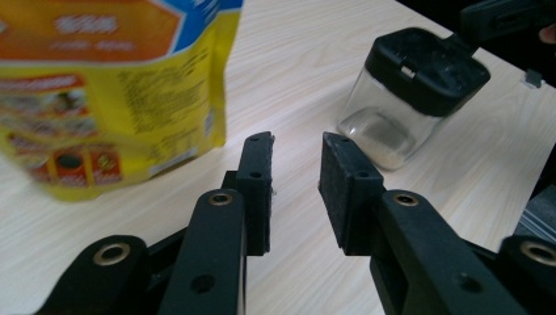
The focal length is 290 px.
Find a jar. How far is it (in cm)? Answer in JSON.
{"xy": [421, 75], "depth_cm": 18.6}
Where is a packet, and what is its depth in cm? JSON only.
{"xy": [113, 63], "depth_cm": 12.0}
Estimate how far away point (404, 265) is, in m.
0.061
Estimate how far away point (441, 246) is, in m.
0.058
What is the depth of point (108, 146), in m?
0.156
